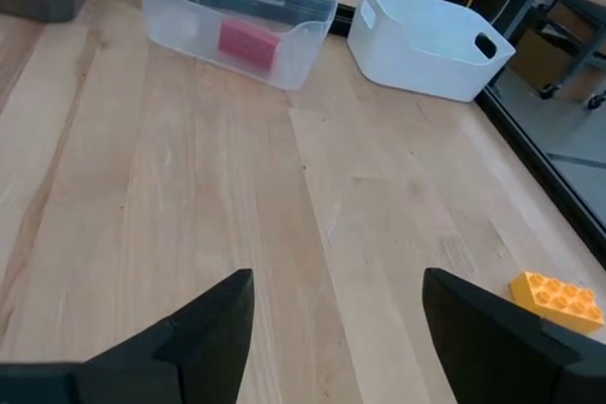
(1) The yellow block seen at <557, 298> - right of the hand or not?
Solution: Yes.
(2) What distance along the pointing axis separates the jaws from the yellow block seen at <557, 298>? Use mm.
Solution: 151 millimetres.
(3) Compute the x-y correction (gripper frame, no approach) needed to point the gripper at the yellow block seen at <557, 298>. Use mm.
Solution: Right 179 millimetres, then down 101 millimetres.
